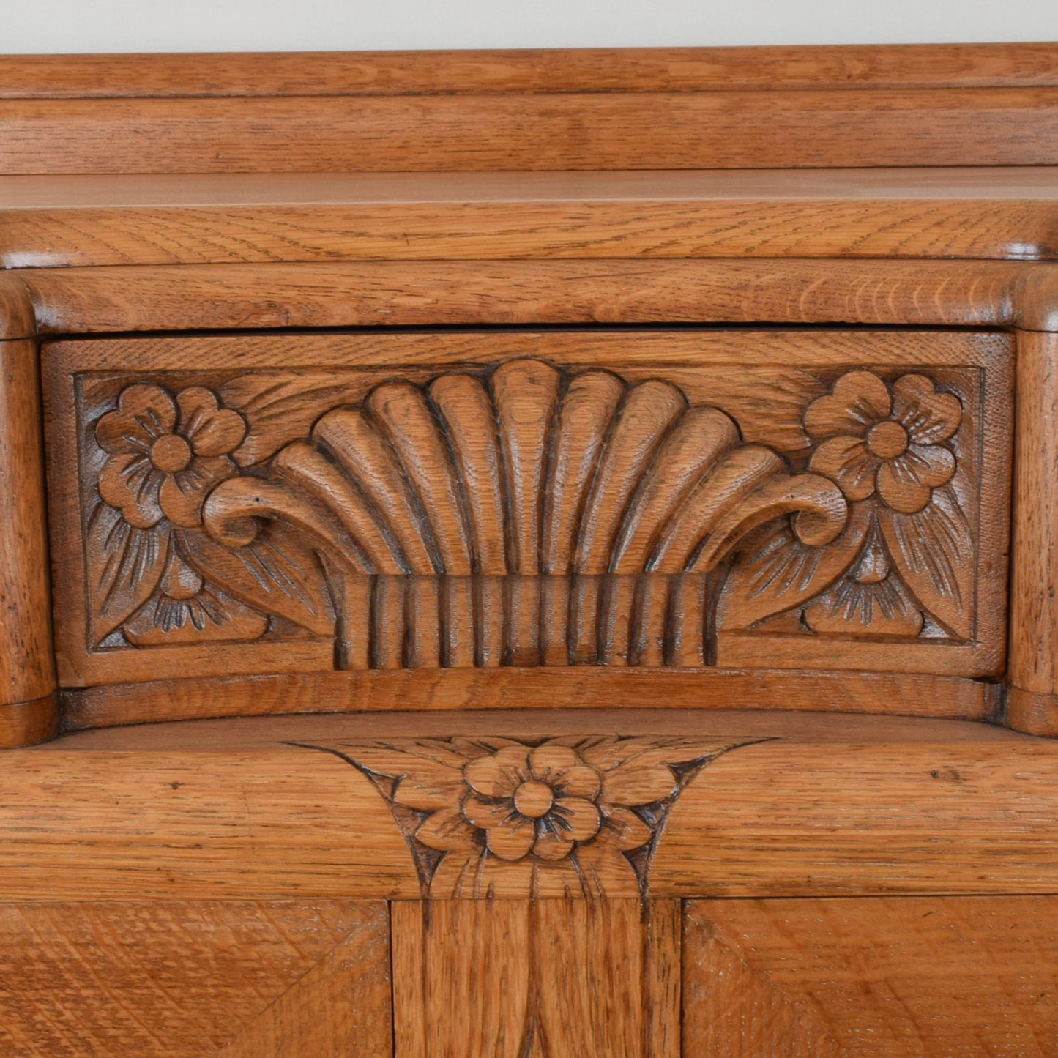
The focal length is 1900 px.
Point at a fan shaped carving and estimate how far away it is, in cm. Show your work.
Location: (520, 518)
Endpoints: (202, 518), (842, 512)
Apparent size = sqrt((842 - 202)**2 + (518 - 512)**2) = 640 px
Real size ~ 25.5 cm
Distance from the camera = focal length * real size / apparent size = 1900 * 25.5 / 640 = 75.7 cm
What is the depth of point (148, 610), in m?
0.774
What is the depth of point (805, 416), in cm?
75.5
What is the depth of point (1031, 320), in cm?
72.3
